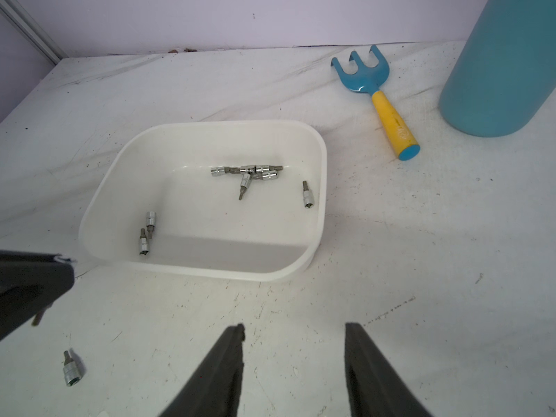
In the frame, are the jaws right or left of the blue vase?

left

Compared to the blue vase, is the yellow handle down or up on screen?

down

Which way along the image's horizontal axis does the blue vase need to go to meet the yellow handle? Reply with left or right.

left

